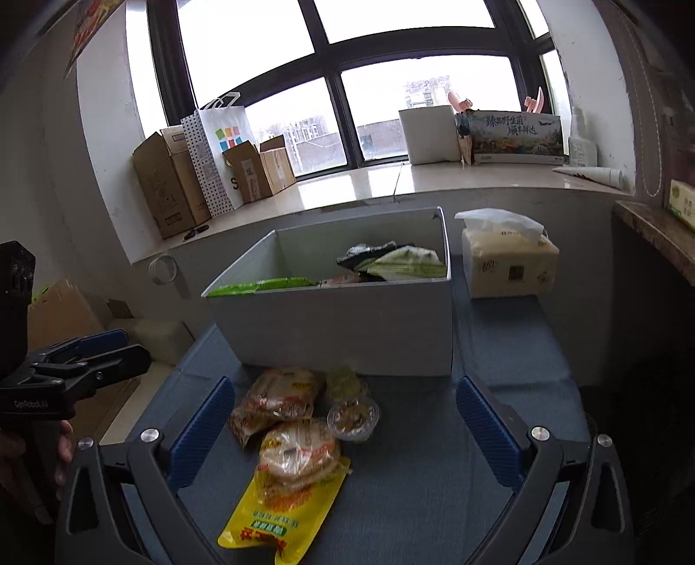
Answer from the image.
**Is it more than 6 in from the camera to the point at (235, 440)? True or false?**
True.

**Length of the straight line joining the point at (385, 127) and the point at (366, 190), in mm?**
Just about 533 mm.

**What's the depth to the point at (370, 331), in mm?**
The point at (370, 331) sits about 253 mm away.

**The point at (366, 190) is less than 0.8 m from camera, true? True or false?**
True.

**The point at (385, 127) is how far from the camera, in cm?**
That's 83.5 cm.

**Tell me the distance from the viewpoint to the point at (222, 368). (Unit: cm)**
About 36.3 cm from the camera.

